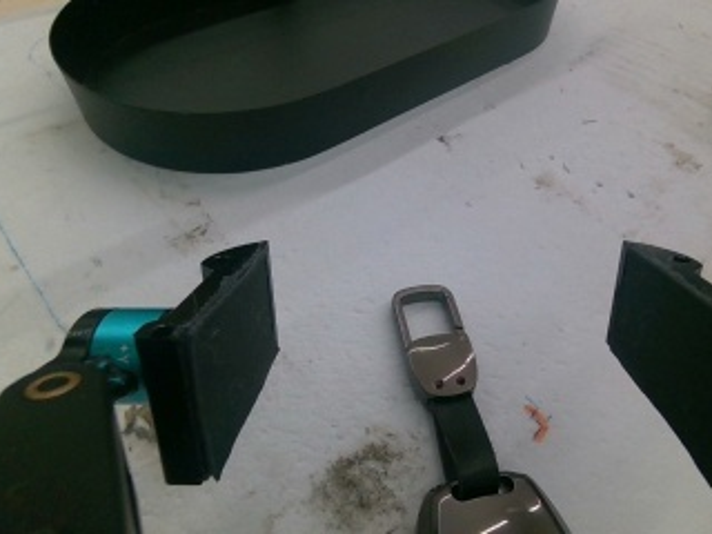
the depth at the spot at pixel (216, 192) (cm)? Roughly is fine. 20 centimeters
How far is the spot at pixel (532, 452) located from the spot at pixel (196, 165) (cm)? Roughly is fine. 17 centimeters
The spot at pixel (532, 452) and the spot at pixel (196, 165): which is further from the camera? The spot at pixel (196, 165)
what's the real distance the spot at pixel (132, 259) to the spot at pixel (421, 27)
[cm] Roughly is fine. 22 centimeters
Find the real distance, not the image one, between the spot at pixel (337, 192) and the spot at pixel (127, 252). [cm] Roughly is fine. 8 centimeters
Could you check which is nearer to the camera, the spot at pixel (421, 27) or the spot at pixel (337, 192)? The spot at pixel (337, 192)
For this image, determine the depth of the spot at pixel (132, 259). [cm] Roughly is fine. 18 centimeters
